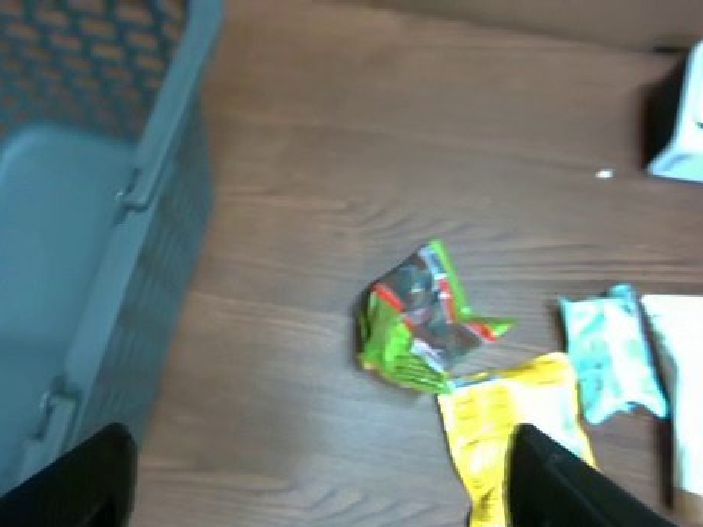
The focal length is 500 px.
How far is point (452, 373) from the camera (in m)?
0.491
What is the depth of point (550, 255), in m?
0.523
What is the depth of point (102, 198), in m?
0.488
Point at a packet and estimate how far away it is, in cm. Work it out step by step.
Pixel: (607, 344)
Edge pixels: (596, 297), (625, 409)
Apparent span = √((625 - 596)² + (409 - 297)²) = 116 px
Real span ≈ 10.7 cm
Distance = focal length × real span / apparent span = 500 × 10.7 / 116 = 46.1 cm
